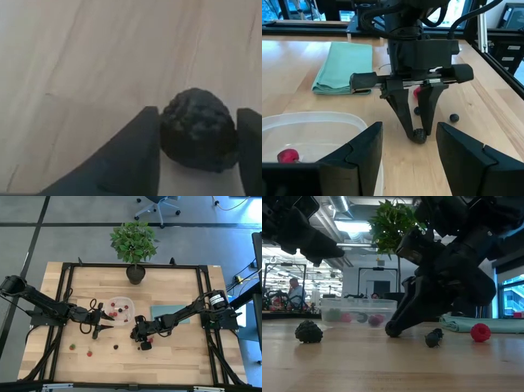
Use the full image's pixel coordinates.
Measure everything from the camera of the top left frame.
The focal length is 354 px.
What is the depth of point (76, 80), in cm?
11.2
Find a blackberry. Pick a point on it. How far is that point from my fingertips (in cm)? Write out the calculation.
Where the fingertips would meet: pixel (197, 135), depth ≈ 10.9 cm
Blackberry: pixel (198, 129), depth ≈ 9.2 cm
Forward = object depth − fingertip depth = 9.2 − 10.9 = -1.7 cm
Right of the fingertips ≈ -0.1 cm
Down from the fingertips ≈ -0.4 cm
Distance = √(forward² + right² + down²) = √((-1.7)² + (-0.1)² + (-0.4)²) = 1.7 cm
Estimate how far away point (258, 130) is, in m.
0.09
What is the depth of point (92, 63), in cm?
11.5
